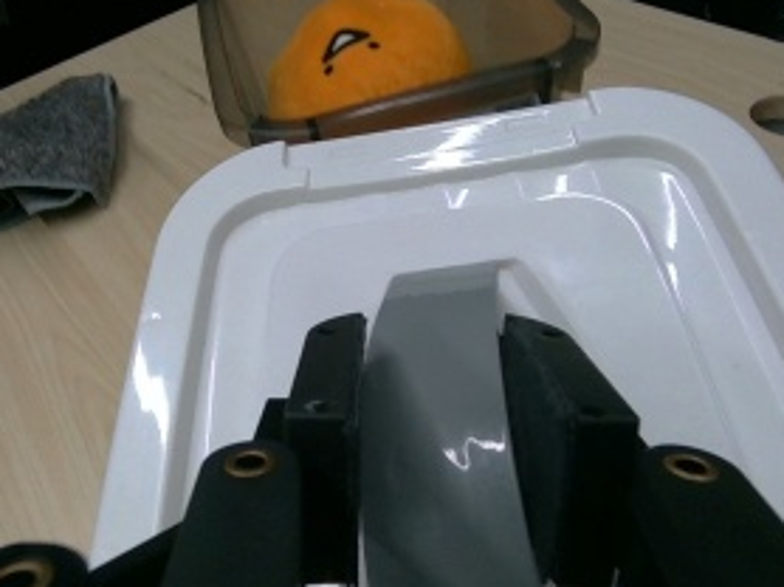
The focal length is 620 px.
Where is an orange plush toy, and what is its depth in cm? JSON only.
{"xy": [373, 46], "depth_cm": 31.4}
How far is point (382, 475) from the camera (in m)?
0.08
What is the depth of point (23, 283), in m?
0.40
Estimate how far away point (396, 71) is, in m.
0.31
